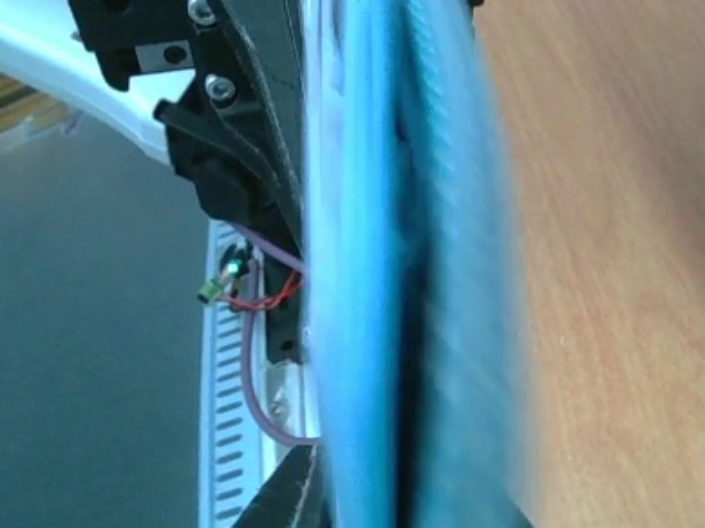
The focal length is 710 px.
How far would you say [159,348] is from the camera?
1.671 feet

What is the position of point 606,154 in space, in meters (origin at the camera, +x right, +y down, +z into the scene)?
(0.161, -0.069, 0.441)

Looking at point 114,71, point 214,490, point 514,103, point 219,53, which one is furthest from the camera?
point 514,103

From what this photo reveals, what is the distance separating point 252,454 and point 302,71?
0.35 m

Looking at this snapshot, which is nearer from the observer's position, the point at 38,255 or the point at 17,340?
the point at 17,340

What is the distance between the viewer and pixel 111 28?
169 mm

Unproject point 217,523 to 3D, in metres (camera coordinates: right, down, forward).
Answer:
(-0.077, 0.148, 0.416)

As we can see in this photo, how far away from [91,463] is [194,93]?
0.851 feet

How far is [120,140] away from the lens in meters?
0.67

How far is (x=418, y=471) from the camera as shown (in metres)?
0.07

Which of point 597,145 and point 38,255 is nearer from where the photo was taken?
point 597,145

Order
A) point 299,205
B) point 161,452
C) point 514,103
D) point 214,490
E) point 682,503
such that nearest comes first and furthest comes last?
1. point 299,205
2. point 682,503
3. point 214,490
4. point 161,452
5. point 514,103

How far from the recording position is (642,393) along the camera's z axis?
357 mm

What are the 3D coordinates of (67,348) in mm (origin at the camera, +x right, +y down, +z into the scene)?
(-216, 63, 550)

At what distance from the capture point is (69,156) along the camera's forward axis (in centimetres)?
69.4

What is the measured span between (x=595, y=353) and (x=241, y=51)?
30.6 cm

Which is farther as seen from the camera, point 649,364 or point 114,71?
point 649,364

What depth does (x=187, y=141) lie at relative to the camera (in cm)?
38.5

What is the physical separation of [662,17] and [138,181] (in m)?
0.44

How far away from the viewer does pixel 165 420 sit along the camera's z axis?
1.554 feet

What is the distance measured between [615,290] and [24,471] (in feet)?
1.34

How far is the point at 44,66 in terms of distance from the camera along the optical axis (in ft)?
1.28
